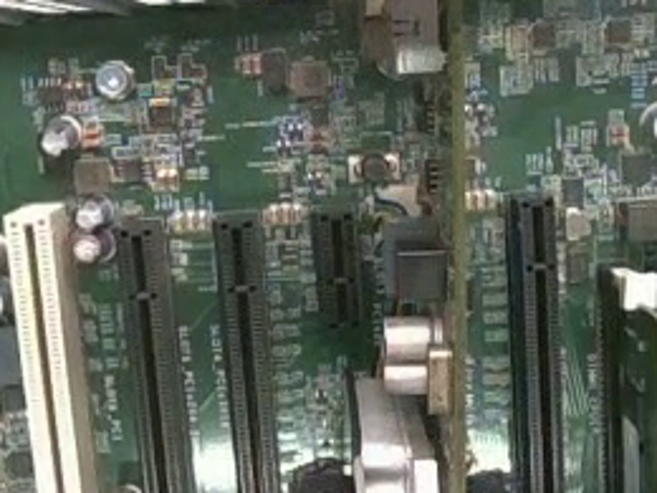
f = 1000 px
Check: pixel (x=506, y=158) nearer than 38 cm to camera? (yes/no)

yes

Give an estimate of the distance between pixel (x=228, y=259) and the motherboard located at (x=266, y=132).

~2.8 cm

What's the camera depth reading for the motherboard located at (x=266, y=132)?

~20.8 cm

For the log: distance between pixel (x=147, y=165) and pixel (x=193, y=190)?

~1.1 cm

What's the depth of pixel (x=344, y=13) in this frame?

~20.4 cm

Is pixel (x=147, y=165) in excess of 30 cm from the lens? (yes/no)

no

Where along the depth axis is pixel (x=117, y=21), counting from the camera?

~20.4 cm

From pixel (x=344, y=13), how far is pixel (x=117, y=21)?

~4.7 cm

